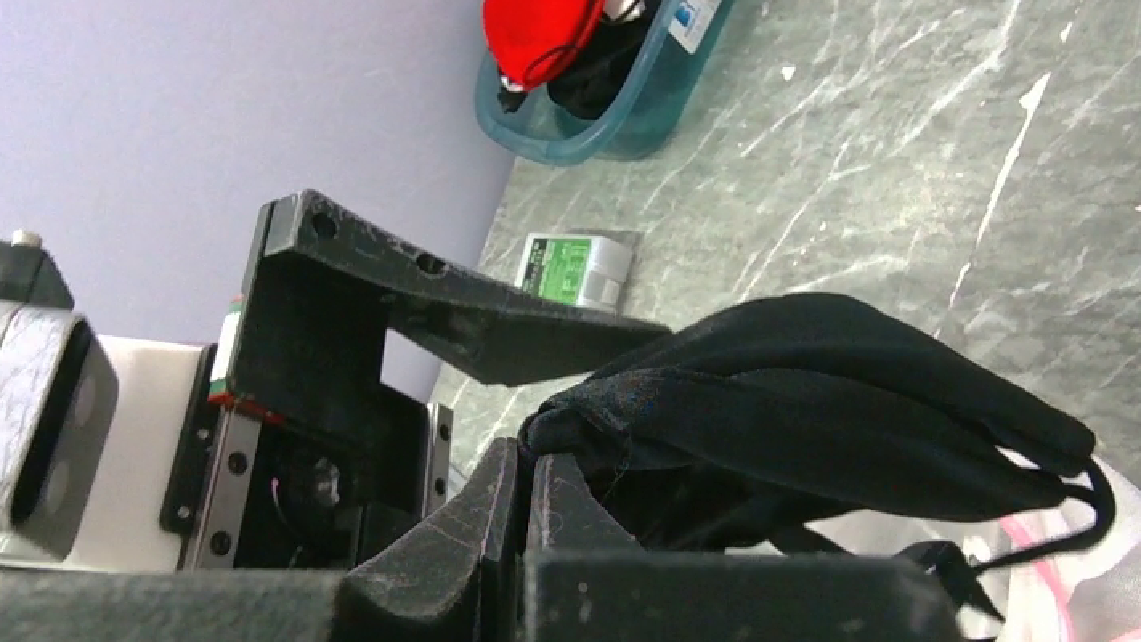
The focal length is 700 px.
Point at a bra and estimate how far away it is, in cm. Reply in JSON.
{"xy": [817, 410], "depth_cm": 16.7}
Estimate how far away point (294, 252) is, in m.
0.185
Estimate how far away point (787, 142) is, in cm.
51.6
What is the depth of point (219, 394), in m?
0.172
